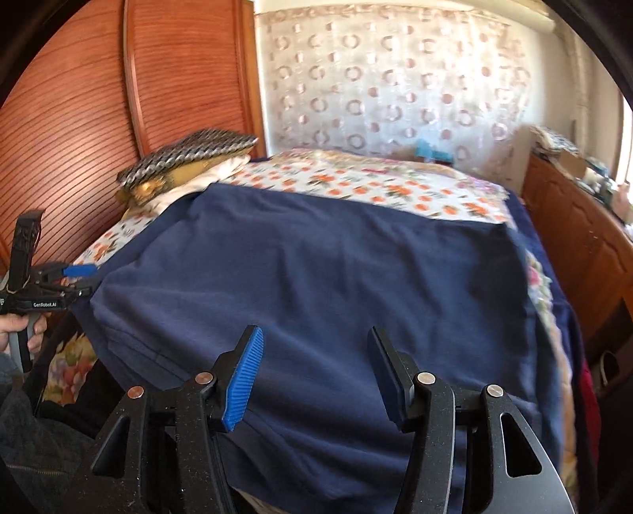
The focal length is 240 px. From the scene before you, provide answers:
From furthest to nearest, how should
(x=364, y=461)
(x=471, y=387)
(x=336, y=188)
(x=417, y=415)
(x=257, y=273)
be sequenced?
1. (x=336, y=188)
2. (x=257, y=273)
3. (x=471, y=387)
4. (x=364, y=461)
5. (x=417, y=415)

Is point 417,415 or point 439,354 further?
point 439,354

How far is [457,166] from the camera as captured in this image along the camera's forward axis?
160.7 centimetres

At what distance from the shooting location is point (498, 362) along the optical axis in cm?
13.6

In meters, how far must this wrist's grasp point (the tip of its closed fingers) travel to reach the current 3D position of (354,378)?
0.048

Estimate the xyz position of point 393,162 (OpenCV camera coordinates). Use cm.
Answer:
(44.5, -61.3, 125.1)

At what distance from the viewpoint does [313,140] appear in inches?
79.28

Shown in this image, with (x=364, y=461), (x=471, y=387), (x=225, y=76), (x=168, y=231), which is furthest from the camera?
(x=225, y=76)

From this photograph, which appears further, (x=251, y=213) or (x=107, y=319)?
(x=251, y=213)

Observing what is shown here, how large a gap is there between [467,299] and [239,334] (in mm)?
190

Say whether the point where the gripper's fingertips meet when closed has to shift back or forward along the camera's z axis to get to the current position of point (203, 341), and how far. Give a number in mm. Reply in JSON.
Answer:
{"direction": "forward", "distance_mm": 31}

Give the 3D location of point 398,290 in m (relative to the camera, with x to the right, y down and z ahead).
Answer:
(0.070, 0.018, 0.197)

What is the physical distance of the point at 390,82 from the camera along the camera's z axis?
4.687 ft

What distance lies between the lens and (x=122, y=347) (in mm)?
154

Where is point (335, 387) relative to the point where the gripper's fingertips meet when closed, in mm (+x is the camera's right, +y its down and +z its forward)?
(12, 38, 14)

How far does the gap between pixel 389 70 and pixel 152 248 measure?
202.8 centimetres

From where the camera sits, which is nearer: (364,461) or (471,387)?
(364,461)

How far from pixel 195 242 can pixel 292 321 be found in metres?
0.167

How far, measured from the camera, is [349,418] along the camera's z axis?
0.122 meters

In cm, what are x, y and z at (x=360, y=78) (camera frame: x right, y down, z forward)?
(36.1, -152.0, 148.6)

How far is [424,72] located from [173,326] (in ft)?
6.928

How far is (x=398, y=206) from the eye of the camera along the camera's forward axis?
0.330 meters

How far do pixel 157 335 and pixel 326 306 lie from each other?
14.3 centimetres

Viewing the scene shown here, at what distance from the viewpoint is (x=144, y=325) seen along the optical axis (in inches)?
6.76

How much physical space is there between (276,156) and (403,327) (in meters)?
1.383

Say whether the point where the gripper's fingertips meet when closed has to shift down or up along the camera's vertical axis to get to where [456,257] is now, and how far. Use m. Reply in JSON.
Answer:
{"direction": "up", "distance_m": 0.048}

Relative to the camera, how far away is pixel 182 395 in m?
0.063
